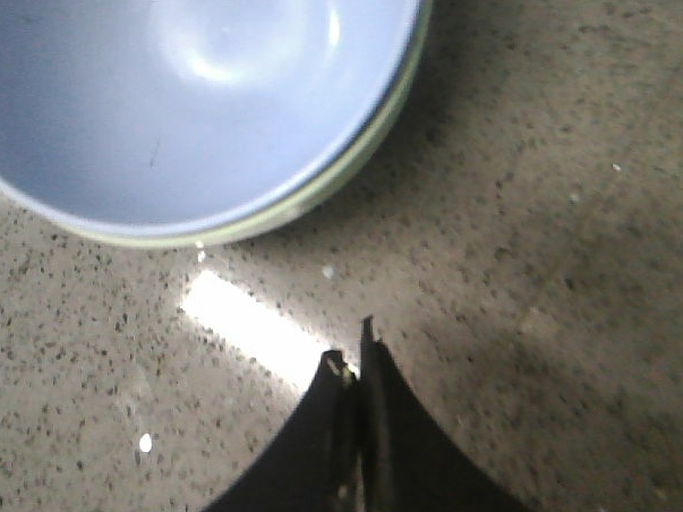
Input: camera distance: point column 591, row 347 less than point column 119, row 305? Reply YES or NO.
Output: YES
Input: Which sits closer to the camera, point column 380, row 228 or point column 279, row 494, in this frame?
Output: Point column 279, row 494, it seems.
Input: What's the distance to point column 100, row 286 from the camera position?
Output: The depth is 19.8 cm.
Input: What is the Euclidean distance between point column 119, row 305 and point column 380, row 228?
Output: About 9.4 cm.
